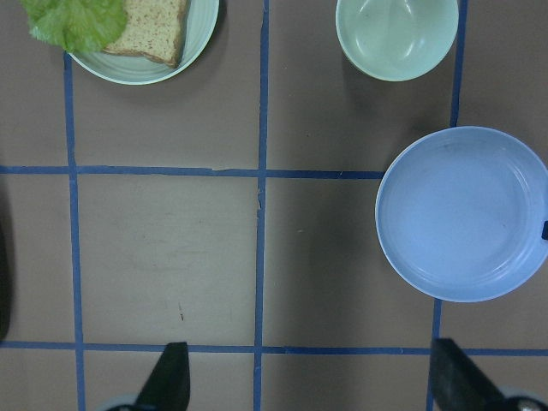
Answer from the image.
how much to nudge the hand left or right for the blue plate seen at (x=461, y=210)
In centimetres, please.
22.7 centimetres to the right, roughly.
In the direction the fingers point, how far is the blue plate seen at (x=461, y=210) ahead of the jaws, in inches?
14.0 inches or so.
